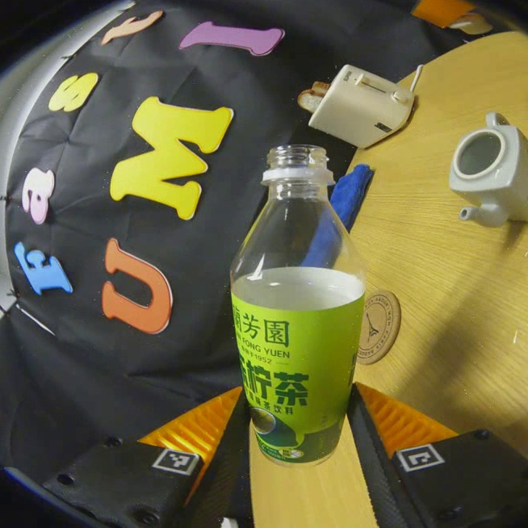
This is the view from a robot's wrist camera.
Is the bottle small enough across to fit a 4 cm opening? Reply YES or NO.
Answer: NO
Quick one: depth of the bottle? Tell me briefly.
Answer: Roughly 9.3 cm from the viewpoint.
